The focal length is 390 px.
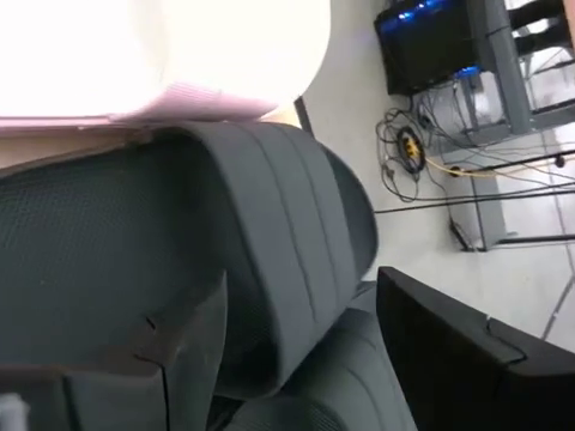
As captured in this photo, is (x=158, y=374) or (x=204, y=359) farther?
(x=204, y=359)

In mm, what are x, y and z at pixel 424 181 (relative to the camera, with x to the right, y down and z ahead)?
(826, -206, 2392)

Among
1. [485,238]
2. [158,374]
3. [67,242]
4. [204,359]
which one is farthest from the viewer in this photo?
[485,238]

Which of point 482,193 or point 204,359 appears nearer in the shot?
point 204,359

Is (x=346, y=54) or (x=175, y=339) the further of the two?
(x=346, y=54)

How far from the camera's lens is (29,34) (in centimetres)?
11.0

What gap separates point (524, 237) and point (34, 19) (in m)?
3.17

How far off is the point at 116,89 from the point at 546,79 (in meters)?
2.48

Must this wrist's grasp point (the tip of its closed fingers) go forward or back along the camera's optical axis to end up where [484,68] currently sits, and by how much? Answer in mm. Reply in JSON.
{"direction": "forward", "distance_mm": 1932}

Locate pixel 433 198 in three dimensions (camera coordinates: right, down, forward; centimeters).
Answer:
(89.3, -10.6, 243.9)

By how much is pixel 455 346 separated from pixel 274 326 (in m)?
0.07

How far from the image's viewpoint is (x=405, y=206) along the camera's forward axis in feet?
7.26

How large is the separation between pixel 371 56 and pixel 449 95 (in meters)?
0.58

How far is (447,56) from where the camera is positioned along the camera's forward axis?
2060 millimetres

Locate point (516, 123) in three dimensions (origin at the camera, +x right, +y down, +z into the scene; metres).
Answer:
(1.253, -0.501, 2.187)

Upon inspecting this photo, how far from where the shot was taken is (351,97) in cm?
202.2

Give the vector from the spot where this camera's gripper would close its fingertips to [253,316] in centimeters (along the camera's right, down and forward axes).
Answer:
(-1.5, 1.4, 1.7)

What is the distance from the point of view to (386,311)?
0.10 meters

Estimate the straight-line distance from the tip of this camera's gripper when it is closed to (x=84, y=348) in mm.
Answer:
73

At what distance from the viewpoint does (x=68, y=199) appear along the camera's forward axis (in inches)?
4.60

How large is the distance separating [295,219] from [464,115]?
261.2 centimetres

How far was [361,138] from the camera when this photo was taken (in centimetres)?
202.8

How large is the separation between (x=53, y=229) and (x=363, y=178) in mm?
1943

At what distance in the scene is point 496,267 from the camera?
292.2 cm

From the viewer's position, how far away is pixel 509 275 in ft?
10.00

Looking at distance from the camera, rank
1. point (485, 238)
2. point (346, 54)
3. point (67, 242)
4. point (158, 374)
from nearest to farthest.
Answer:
1. point (158, 374)
2. point (67, 242)
3. point (346, 54)
4. point (485, 238)

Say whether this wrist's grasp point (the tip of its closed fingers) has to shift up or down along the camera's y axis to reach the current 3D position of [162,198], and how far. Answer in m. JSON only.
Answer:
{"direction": "up", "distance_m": 0.025}
